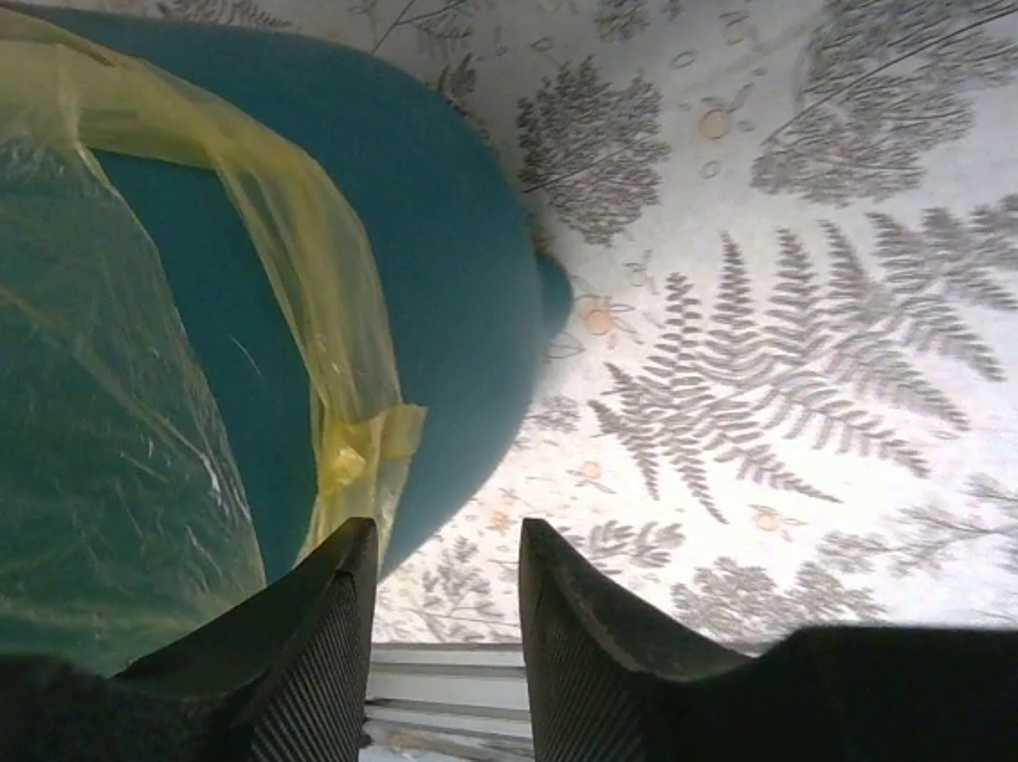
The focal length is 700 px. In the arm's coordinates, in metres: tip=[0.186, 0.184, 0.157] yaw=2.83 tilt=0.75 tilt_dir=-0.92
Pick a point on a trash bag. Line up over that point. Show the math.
Trash bag: at (58, 508)
Going straight down, the gripper lands at: (694, 338)
Gap right in the picture ≈ -0.027 m
Gap up in the picture ≈ 0.027 m (measured parallel to the ground, though from here the point appears below the landing spot)
Picture right, in the arm's axes = (cos(yaw), sin(yaw)) = (cos(2.83), sin(2.83)) = (-0.952, 0.307)
Picture up, in the arm's axes = (-sin(yaw), cos(yaw)) = (-0.307, -0.952)
Move = gap right × picture right + gap up × picture up = -0.027 × (-0.952, 0.307) + 0.027 × (-0.307, -0.952) = (0.017, -0.034) m
Goal = tip + move = (0.186, 0.184) + (0.017, -0.034) = (0.203, 0.150) m
Length of the move = √(0.017² + (-0.034)²) = 0.038 m
Lined up before moving (within 0.02 m)? 0.038 ≥ 0.02, so no
